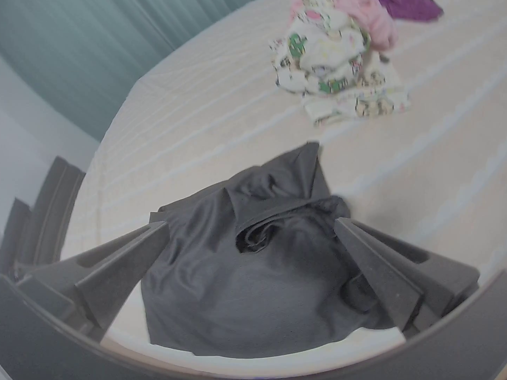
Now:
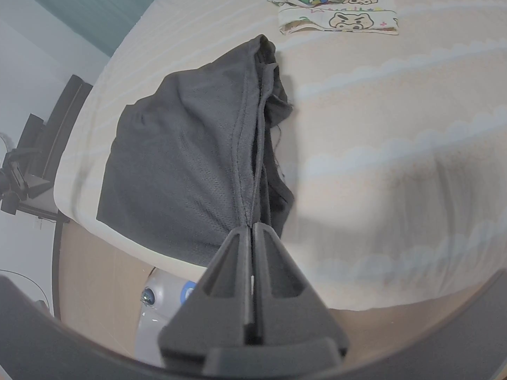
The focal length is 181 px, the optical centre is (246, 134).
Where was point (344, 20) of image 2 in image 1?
[367, 106]
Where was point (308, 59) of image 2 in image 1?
[351, 152]
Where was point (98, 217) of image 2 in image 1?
[153, 343]
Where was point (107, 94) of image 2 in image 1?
[109, 188]
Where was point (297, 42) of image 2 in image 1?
[333, 134]
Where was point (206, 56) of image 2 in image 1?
[235, 153]
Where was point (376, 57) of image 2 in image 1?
[406, 138]
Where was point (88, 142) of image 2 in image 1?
[97, 244]
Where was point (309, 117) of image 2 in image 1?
[375, 207]
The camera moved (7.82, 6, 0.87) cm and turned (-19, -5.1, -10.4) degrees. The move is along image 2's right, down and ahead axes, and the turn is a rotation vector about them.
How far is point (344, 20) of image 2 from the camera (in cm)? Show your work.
Same point in image 1: (367, 106)
Lens distortion: too large to triangulate
Estimated depth ~ 17.5 cm
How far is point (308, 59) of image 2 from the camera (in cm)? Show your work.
Same point in image 1: (351, 152)
Lens distortion: too large to triangulate
Estimated depth ~ 17.9 cm
